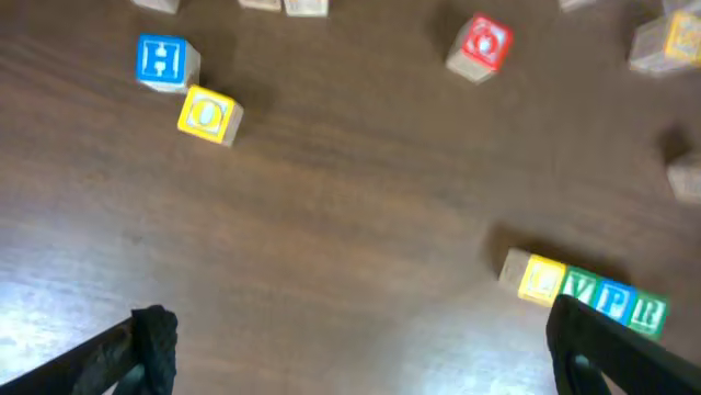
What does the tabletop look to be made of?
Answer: It looks like dark brown wood.
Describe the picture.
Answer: Small cubes with colored letter faces are scattered on a shiny dark brown surface, some of them lined up in a row, with two black gripper fingers at the lower corners.
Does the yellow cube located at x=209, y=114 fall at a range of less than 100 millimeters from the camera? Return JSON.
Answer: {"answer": false}
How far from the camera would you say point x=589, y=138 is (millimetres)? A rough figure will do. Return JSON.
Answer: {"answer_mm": 294}
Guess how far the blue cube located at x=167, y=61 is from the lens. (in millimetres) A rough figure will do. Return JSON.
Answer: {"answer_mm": 232}
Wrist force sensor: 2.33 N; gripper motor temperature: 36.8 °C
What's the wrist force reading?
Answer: 2.33 N
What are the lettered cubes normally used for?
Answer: Playing and learning letters
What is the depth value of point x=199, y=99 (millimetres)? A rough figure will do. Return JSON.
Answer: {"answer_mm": 236}
